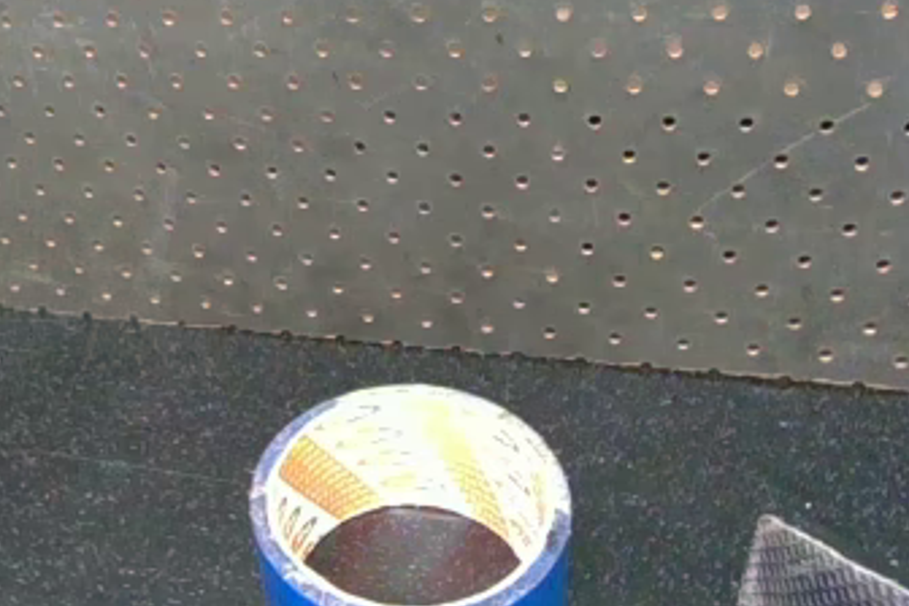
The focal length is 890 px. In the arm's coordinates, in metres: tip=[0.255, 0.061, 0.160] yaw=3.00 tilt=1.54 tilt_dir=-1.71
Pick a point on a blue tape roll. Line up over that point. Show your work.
Blue tape roll: at (412, 561)
Spot straight below the gripper: below the picture
Error right in the picture: about 0.010 m
Error up in the picture: about 0.133 m
Picture right, in the arm's axes = (cos(yaw), sin(yaw)) = (cos(3.00), sin(3.00)) = (-0.990, 0.141)
Picture up, in the arm's axes = (-sin(yaw), cos(yaw)) = (-0.141, -0.990)
Move = error right * picture right + error up * picture up = 0.010 * (-0.990, 0.141) + 0.133 * (-0.141, -0.990) = (-0.029, -0.130) m
Goal = tip + move = (0.255, 0.061) + (-0.029, -0.130) = (0.226, -0.069) m
Distance to move = sqrt((-0.029)^2 + (-0.130)^2) = 0.133 m
Already lined up (within 0.02 m)? 0.133 >= 0.02, so no
